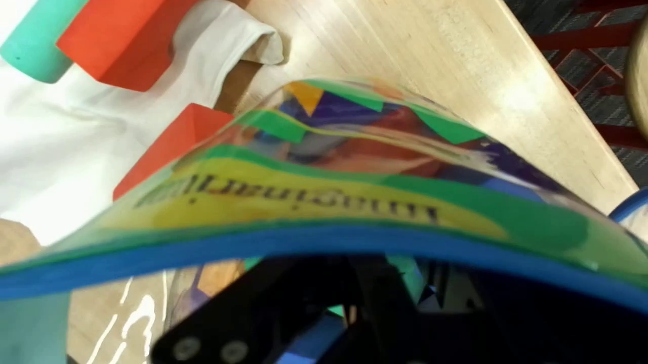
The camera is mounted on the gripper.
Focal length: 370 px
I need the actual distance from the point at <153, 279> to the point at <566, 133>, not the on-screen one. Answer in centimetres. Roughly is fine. 43
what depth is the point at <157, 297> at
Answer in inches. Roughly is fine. 16
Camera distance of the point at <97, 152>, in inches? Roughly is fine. 14
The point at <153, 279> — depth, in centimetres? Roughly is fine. 40
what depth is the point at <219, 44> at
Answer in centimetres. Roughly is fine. 29
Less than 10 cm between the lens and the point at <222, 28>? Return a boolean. false
